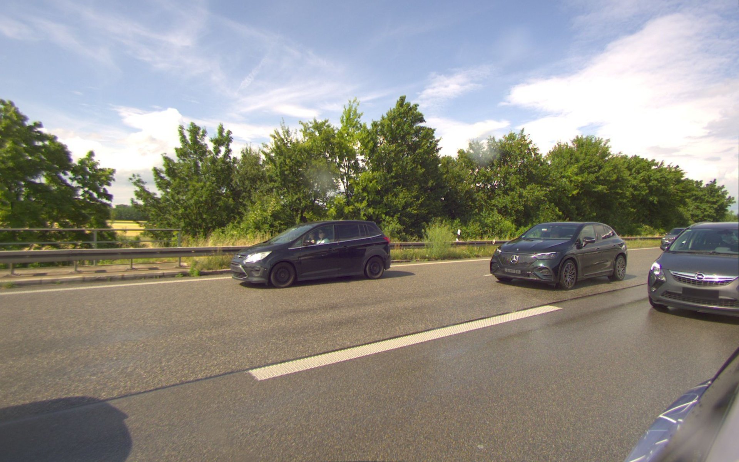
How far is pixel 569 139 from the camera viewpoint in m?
36.2

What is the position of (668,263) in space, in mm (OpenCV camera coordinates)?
(5369, 631, 6756)

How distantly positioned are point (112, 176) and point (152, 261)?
29.9 feet

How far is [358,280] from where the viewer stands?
10.1 m

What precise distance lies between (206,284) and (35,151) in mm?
13515

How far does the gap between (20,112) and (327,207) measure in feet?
44.3

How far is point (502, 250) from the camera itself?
10.2m

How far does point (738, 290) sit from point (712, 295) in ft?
1.03

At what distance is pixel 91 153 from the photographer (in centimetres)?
1955

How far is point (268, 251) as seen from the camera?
9.12m

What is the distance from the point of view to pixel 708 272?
6175 millimetres

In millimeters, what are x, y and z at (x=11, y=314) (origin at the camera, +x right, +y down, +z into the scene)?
(-5700, 1363, 6175)

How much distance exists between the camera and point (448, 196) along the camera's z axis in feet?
88.5

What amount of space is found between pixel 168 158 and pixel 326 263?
1314cm

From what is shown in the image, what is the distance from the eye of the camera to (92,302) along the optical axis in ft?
23.2

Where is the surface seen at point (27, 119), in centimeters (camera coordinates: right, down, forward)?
(-1503, -460, 1702)

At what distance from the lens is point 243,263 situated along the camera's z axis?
31.3 feet

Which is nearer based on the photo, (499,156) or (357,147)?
(357,147)

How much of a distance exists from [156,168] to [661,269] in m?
19.4

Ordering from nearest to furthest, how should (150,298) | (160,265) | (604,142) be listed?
(150,298) < (160,265) < (604,142)

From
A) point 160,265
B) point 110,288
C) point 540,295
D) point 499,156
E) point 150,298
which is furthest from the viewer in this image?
point 499,156

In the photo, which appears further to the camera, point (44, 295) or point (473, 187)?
point (473, 187)

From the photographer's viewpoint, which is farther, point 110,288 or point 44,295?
point 110,288
